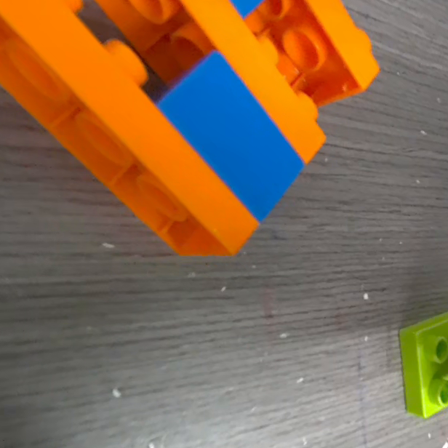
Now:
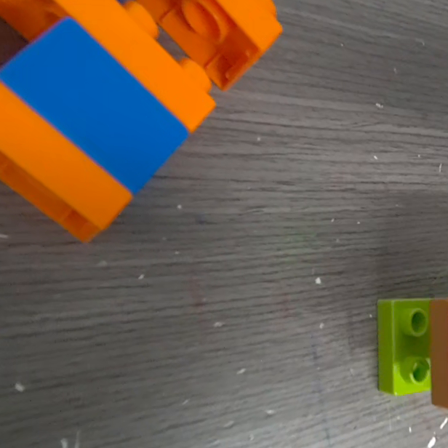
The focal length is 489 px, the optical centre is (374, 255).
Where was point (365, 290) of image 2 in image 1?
[402, 306]
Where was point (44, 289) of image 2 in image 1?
[141, 298]
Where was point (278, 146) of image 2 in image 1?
[341, 167]
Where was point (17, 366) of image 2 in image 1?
[115, 372]
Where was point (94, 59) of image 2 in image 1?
[234, 91]
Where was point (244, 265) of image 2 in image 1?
[307, 280]
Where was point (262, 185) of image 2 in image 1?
[326, 203]
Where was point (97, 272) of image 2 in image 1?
[187, 283]
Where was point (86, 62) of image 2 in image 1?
[228, 95]
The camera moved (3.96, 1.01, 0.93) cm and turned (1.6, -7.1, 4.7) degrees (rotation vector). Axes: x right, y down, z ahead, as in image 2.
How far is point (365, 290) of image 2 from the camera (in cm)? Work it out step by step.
In image 1: (402, 306)
Lens distortion: small
With the camera's turn undone = (402, 306) rotated by (-1.6, 7.1, -4.7) degrees = (468, 316)
Shift in x = 468 − 365 = 103 px
Pixels from centre = 468 − 374 = 94 px
Depth = (focal length × move right − pixels from centre × move ahead) ÷ shift = (489 × 3.96 − 94 × 0.93) ÷ 103 = (1936.44 − 87.42) ÷ 103 = 1849.02 ÷ 103 = 18.0 cm
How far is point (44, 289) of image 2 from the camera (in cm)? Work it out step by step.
In image 1: (141, 298)
Lens distortion: small
With the camera's turn undone = (141, 298) rotated by (-1.6, 7.1, -4.7) degrees = (215, 325)
Shift in x = 215 − 44 = 171 px
Pixels from centre = 215 − 374 = -159 px
Depth = (focal length × move right − pixels from centre × move ahead) ÷ shift = (489 × 3.96 − (-159) × 0.93) ÷ 171 = (1936.44 − (-147.87)) ÷ 171 = 2084.31 ÷ 171 = 12.2 cm
